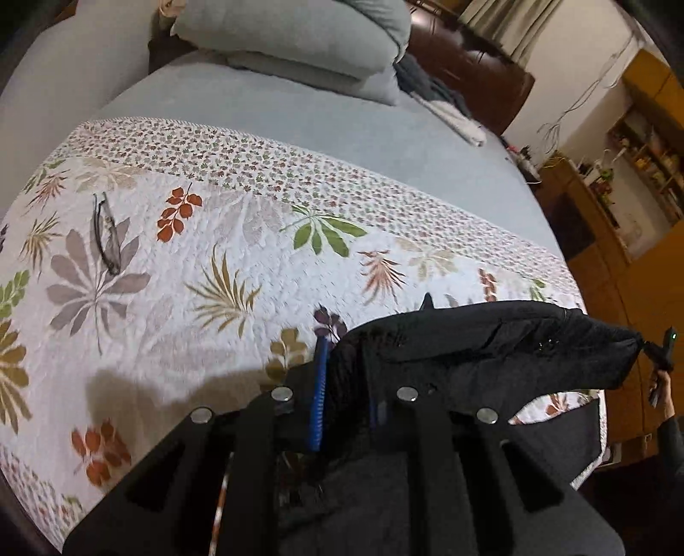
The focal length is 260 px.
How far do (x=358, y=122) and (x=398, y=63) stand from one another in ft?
1.95

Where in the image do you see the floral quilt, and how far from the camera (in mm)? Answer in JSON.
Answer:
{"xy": [180, 265], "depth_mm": 275}

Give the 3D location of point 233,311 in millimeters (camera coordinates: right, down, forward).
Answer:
(-127, 35, 282)

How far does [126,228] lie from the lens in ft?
0.84

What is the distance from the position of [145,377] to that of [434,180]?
0.72m

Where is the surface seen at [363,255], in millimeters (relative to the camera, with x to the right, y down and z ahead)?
(31, -41, 411)

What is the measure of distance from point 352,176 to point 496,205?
546mm

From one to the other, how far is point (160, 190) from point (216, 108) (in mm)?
291

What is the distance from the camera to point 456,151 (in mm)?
824

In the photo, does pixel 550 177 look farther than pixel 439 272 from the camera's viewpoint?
Yes

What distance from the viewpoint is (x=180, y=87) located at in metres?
0.45

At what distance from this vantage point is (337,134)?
21.96 inches

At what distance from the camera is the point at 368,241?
0.43 meters

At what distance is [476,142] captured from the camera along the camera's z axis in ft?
3.13

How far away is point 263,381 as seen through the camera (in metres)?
0.26

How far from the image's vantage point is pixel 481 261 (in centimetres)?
54.3

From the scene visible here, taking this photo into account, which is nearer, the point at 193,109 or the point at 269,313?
the point at 269,313

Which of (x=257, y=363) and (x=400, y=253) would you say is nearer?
(x=257, y=363)
